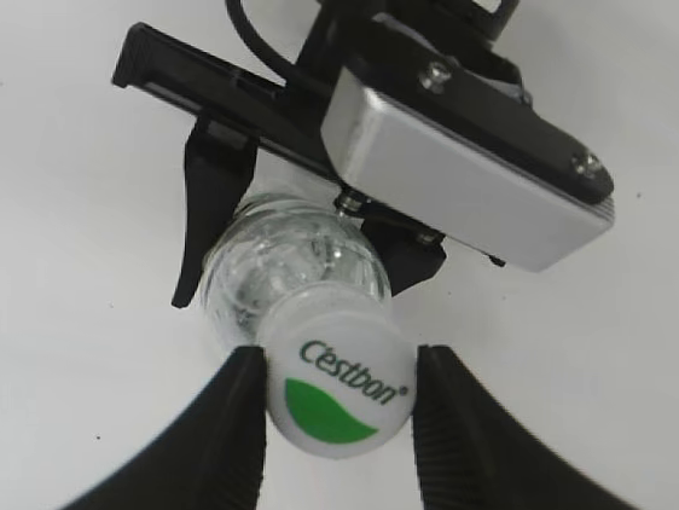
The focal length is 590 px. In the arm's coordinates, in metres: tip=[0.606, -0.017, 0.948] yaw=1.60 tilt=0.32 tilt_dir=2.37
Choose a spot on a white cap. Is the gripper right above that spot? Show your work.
White cap: pixel (341, 363)
Going straight down, the gripper lands at: (343, 392)
Offset right in the picture ≈ -0.002 m
Offset up in the picture ≈ 0.009 m
Picture right, in the arm's axes = (cos(yaw), sin(yaw)) = (cos(1.60), sin(1.60)) = (-0.029, 1.000)
Picture up, in the arm's axes = (-sin(yaw), cos(yaw)) = (-1.000, -0.029)
Move = offset right × picture right + offset up × picture up = -0.002 × (-0.029, 1.000) + 0.009 × (-1.000, -0.029) = (-0.009, -0.002) m
Target = tip + move = (0.606, -0.017) + (-0.009, -0.002) = (0.597, -0.019) m
Distance to move = √((-0.009)² + (-0.002)²) = 0.009 m
Lined up (within 0.02 m)? 0.009 < 0.02, so yes
